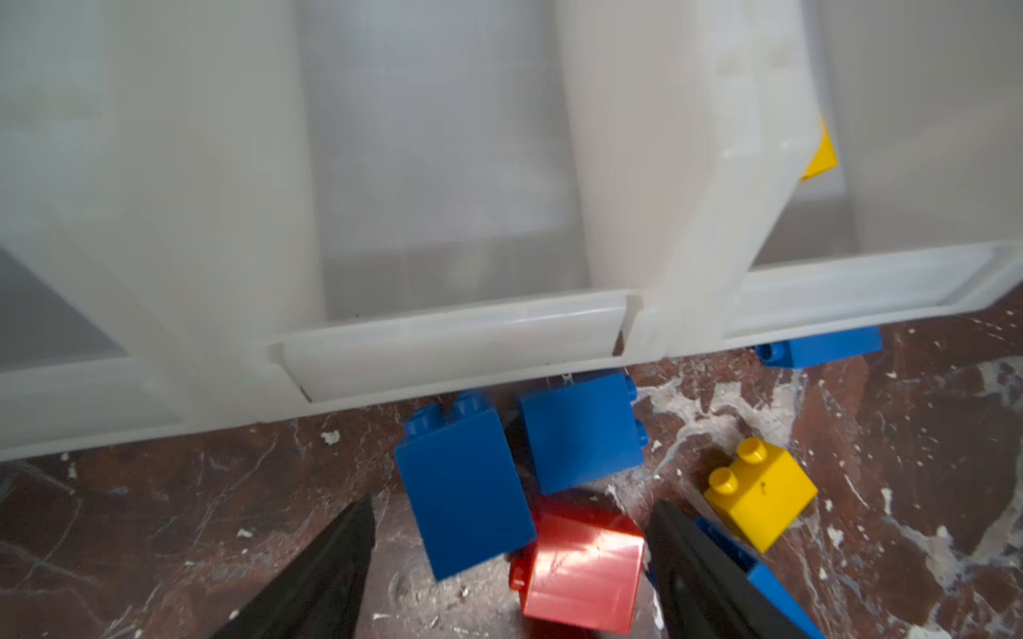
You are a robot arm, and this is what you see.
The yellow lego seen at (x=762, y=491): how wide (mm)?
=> 34 mm
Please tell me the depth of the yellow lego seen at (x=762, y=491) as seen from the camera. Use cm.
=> 13.1 cm
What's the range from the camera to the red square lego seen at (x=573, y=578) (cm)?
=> 12.3 cm
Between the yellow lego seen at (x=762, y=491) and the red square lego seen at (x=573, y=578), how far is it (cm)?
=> 7.5 cm
